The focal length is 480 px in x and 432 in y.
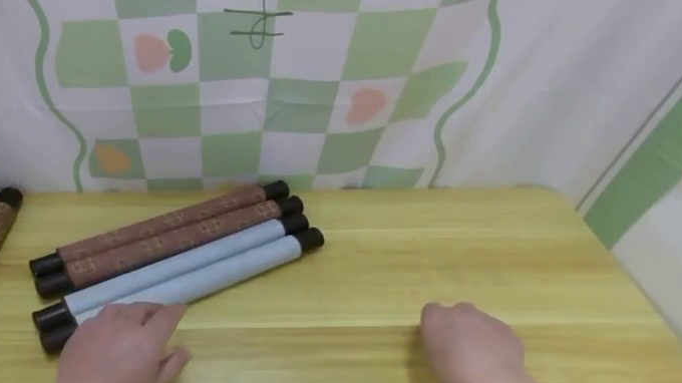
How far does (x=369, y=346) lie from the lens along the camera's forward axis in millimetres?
565

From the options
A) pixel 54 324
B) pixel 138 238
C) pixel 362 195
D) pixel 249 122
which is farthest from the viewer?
pixel 362 195

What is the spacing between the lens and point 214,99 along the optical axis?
0.60 metres

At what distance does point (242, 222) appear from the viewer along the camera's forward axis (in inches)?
25.12

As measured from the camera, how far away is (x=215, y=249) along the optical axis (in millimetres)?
593

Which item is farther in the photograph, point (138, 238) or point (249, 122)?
point (249, 122)

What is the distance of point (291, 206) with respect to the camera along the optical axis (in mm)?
689

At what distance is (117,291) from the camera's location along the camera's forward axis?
20.01 inches

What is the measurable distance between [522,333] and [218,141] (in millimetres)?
464

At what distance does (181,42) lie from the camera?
53.0 centimetres

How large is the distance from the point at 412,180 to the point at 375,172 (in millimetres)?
60

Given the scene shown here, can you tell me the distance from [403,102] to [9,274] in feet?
1.85

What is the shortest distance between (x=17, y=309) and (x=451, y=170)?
0.65m

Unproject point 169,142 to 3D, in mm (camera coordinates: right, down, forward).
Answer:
(-229, -79, 636)

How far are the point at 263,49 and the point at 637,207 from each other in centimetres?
53.3

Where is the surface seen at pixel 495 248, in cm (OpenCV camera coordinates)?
(20.6, 9.1, 74.2)

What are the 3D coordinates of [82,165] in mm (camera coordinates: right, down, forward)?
(-364, -48, 632)

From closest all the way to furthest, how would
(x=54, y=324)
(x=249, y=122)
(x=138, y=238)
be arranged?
(x=54, y=324) → (x=138, y=238) → (x=249, y=122)

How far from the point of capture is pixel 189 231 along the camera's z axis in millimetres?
607

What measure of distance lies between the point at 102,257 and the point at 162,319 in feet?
0.66

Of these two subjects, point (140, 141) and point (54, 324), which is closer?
point (54, 324)

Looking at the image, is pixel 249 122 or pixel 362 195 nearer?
pixel 249 122

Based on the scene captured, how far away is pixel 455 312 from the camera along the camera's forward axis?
504 mm
